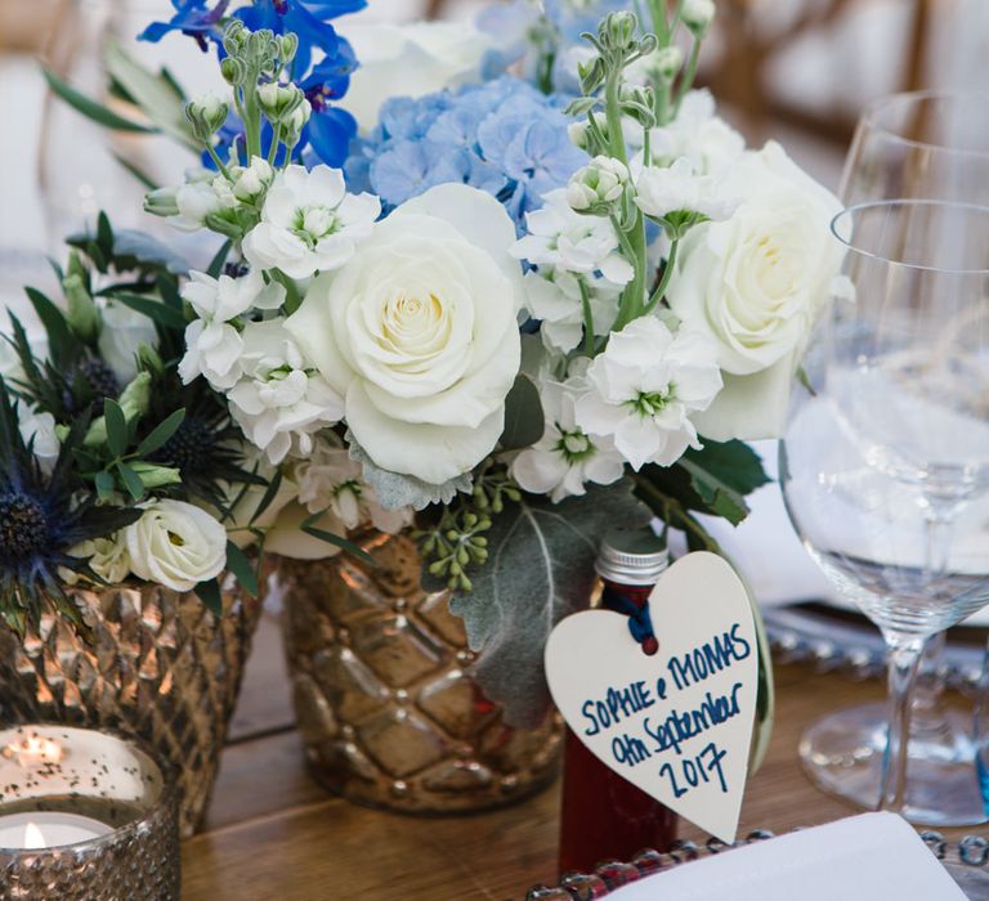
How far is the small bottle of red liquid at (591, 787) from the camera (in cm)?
92.1
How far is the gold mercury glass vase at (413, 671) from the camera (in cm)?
96.3
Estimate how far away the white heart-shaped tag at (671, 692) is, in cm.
89.9
